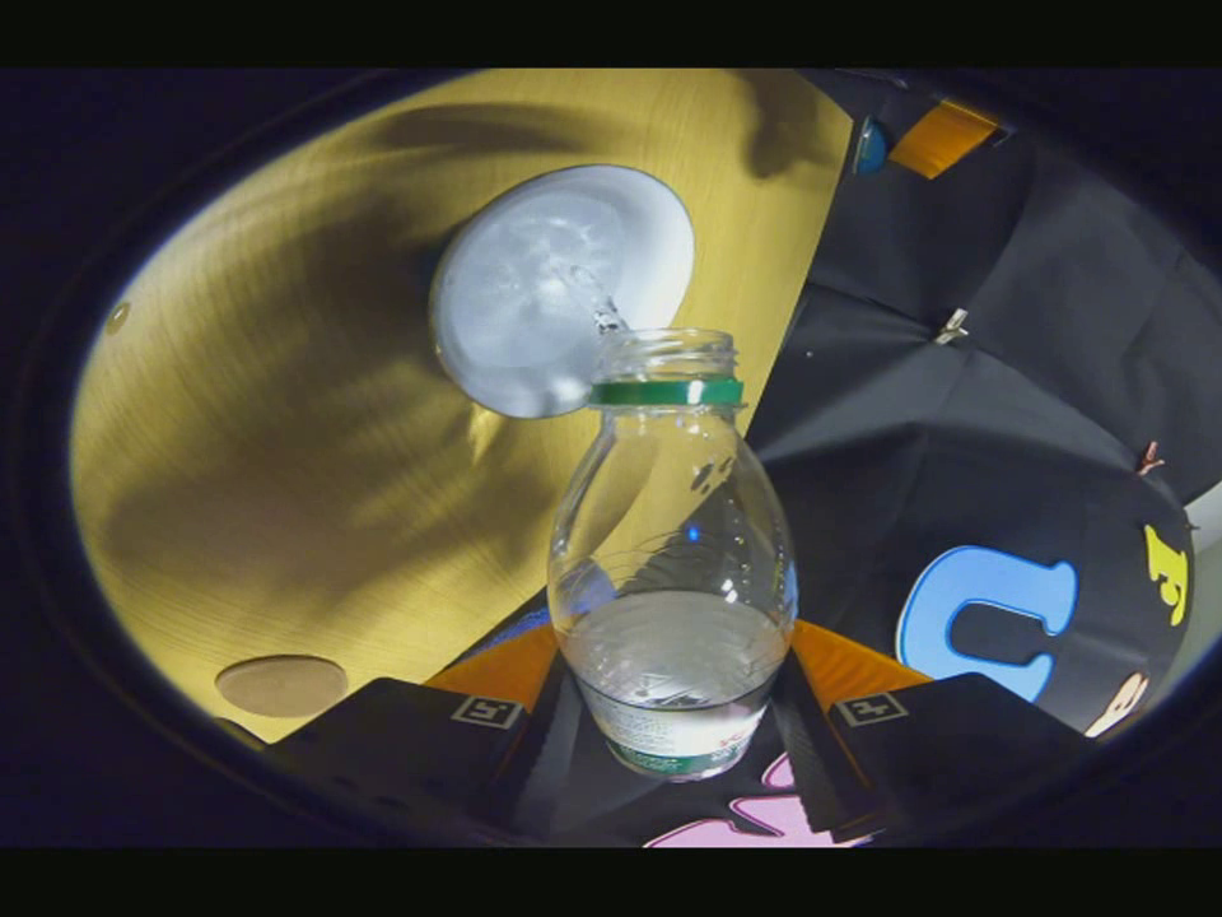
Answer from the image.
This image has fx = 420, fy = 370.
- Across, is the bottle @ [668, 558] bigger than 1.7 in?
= yep
